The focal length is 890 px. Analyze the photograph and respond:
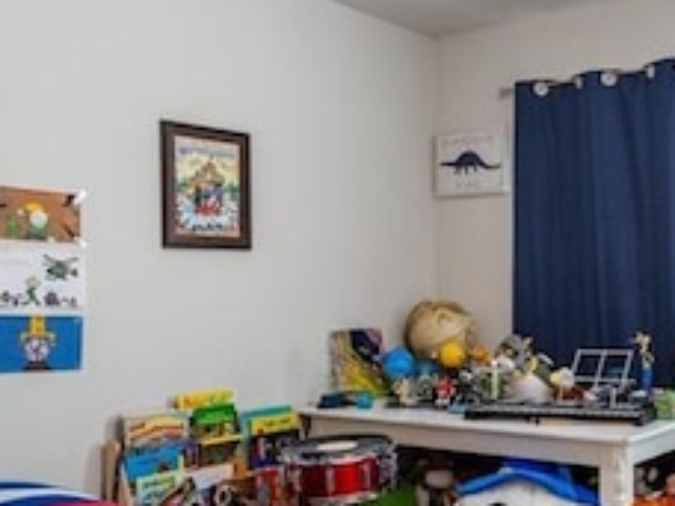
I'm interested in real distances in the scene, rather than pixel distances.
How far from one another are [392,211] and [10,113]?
5.21 feet

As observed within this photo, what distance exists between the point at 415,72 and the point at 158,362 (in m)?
1.78

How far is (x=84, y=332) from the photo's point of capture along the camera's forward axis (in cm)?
303

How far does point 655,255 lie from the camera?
330 centimetres

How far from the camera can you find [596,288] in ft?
11.4

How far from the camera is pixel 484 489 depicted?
2.80 m

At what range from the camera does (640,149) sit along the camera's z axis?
3.35 metres

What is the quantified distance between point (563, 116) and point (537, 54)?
14.7 inches

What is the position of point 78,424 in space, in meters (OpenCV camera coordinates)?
(-0.75, 0.53, 3.00)

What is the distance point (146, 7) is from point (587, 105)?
5.38ft

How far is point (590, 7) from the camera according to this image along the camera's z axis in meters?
3.62

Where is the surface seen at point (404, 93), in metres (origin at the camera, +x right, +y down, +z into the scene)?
(0.32, -0.72, 4.08)

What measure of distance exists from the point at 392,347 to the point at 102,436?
1.33 metres

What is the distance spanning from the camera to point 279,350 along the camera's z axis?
3.54 metres

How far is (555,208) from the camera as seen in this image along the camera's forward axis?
3622mm

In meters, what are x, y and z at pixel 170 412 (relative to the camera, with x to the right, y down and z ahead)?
(-0.52, 0.54, 3.18)

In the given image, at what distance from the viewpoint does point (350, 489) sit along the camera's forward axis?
107 inches

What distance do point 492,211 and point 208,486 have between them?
5.43ft
